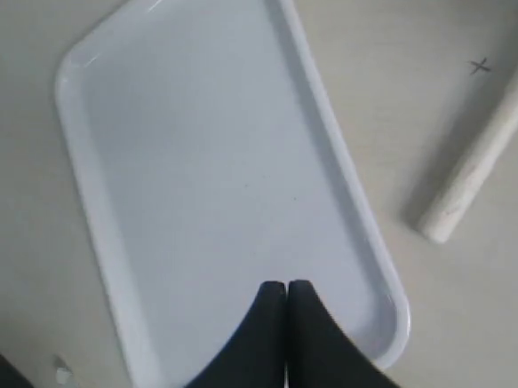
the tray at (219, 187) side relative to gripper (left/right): Left
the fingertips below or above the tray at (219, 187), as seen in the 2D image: Below
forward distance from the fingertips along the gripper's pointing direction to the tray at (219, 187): 152 mm
